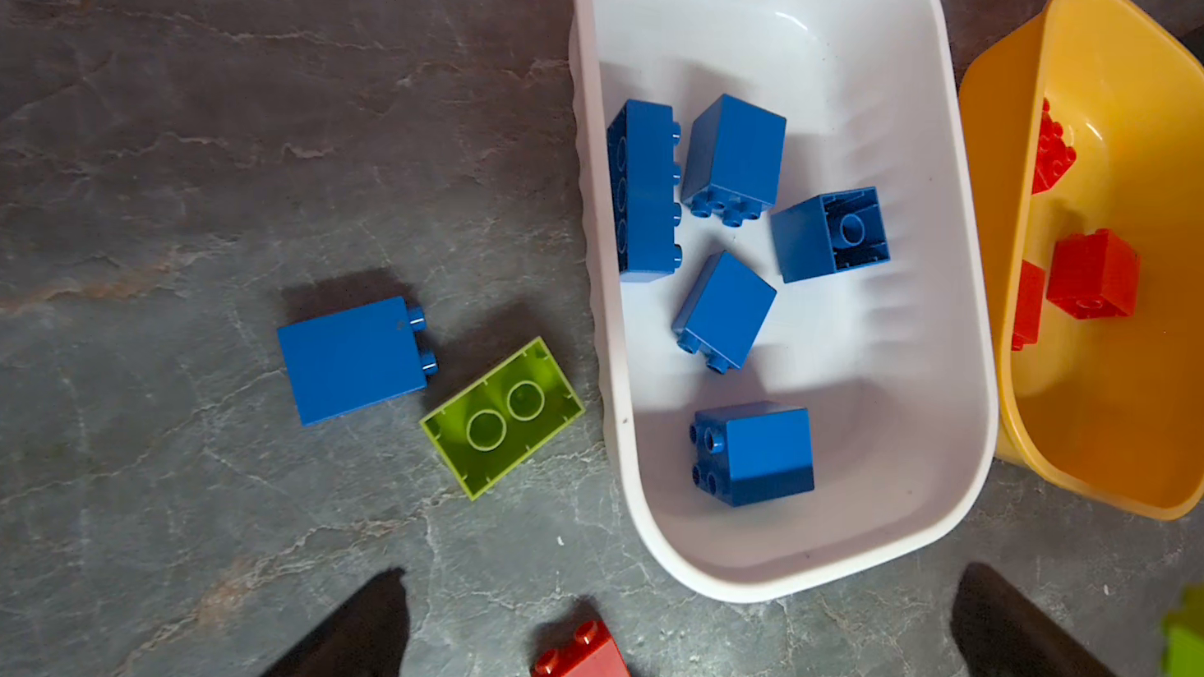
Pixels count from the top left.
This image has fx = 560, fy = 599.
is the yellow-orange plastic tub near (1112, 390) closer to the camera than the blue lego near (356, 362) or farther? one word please Farther
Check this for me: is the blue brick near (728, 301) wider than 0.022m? Yep
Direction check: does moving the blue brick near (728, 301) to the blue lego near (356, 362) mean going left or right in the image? Left
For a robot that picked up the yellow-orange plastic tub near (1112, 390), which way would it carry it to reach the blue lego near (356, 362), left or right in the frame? Left
